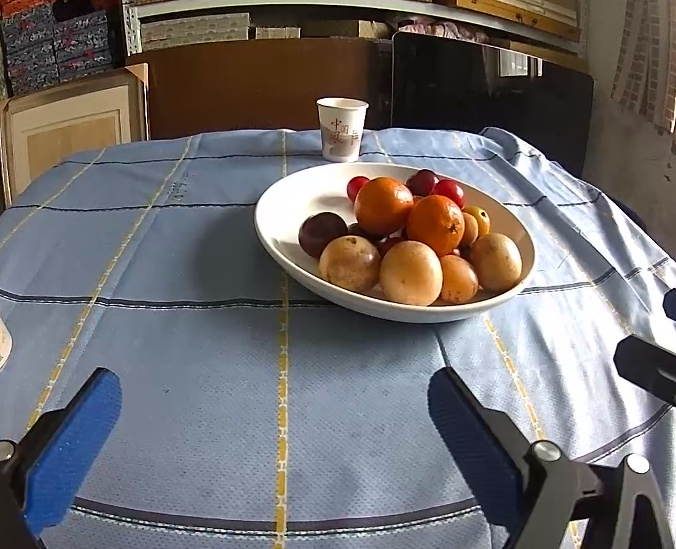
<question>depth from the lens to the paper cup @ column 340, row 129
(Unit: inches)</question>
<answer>19.7in</answer>
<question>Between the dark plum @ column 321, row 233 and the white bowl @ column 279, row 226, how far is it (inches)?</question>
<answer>2.2in</answer>
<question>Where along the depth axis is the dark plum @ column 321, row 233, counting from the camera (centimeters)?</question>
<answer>29.8cm</answer>
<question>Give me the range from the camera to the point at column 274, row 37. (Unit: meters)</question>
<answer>1.140m</answer>
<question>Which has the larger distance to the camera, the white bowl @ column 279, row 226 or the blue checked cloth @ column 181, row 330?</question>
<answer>the white bowl</answer>
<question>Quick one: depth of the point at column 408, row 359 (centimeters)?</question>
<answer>24.8cm</answer>
